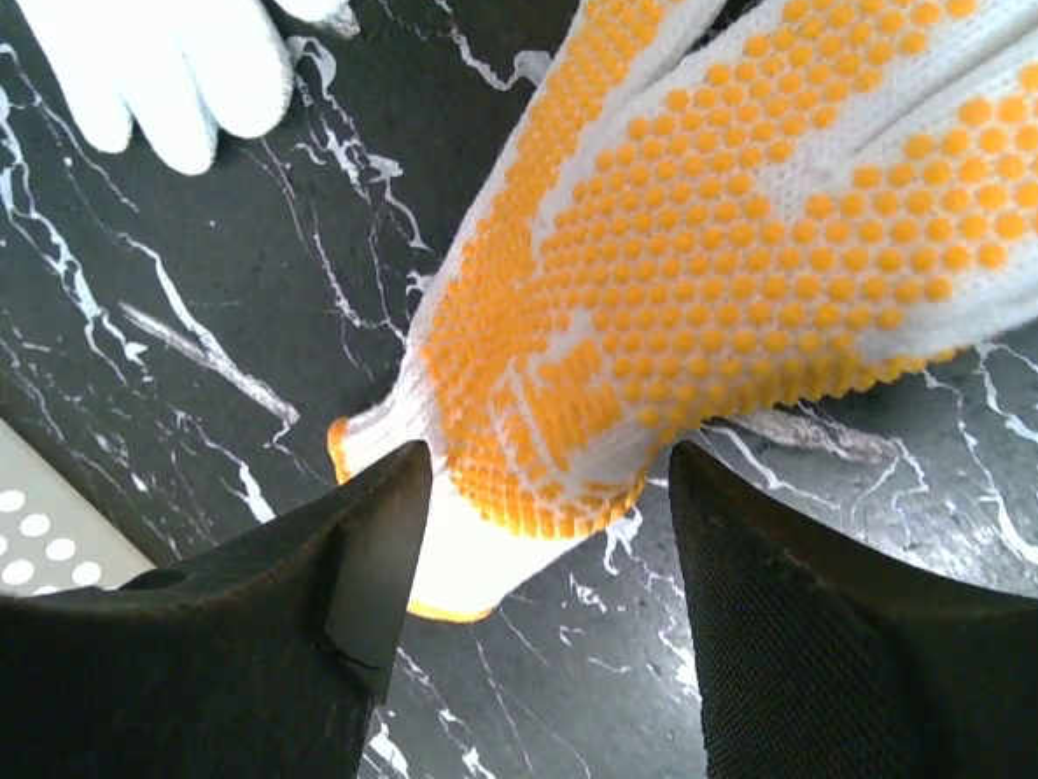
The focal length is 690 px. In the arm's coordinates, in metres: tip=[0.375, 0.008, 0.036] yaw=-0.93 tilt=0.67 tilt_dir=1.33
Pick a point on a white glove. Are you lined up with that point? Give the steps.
White glove: pixel (153, 30)
Spot straight below the gripper: (549, 456)
Offset right in the picture ≈ -0.122 m
Offset up in the picture ≈ 0.089 m
Picture right, in the arm's axes = (cos(yaw), sin(yaw)) = (cos(-0.93), sin(-0.93)) = (0.598, -0.802)
Picture up, in the arm's axes = (-sin(yaw), cos(yaw)) = (0.802, 0.598)
Move = offset right × picture right + offset up × picture up = -0.122 × (0.598, -0.802) + 0.089 × (0.802, 0.598) = (-0.002, 0.151) m
Target = tip + move = (0.375, 0.008) + (-0.002, 0.151) = (0.373, 0.159) m
Length of the move = √((-0.002)² + 0.151²) = 0.151 m
Lined up (within 0.02 m)? 0.151 ≥ 0.02, so no
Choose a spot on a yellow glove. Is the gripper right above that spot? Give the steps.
Yellow glove: pixel (865, 184)
Spot straight below the gripper: (549, 456)
Offset right in the picture ≈ 0.055 m
Offset up in the picture ≈ 0.062 m
Picture right, in the arm's axes = (cos(yaw), sin(yaw)) = (cos(-0.93), sin(-0.93)) = (0.598, -0.802)
Picture up, in the arm's axes = (-sin(yaw), cos(yaw)) = (0.802, 0.598)
Move = offset right × picture right + offset up × picture up = 0.055 × (0.598, -0.802) + 0.062 × (0.802, 0.598) = (0.083, -0.007) m
Target = tip + move = (0.375, 0.008) + (0.083, -0.007) = (0.458, 0.001) m
Length of the move = √(0.083² + (-0.007)²) = 0.083 m
Lined up (within 0.02 m)? 0.083 ≥ 0.02, so no
